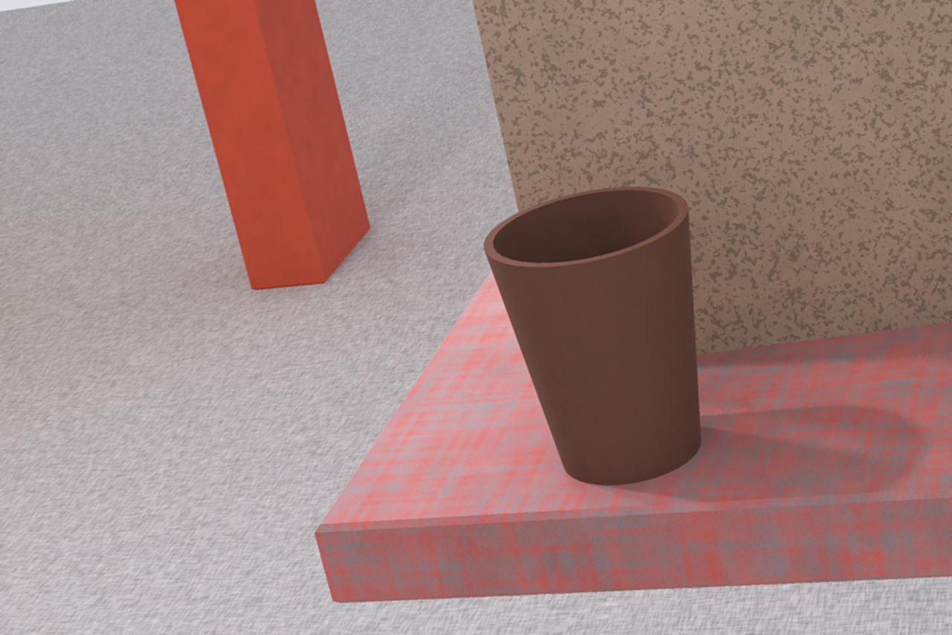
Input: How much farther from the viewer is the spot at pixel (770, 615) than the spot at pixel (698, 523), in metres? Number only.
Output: 1.58
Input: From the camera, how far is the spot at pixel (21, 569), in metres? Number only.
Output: 2.74
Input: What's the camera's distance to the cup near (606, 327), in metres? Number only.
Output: 0.67
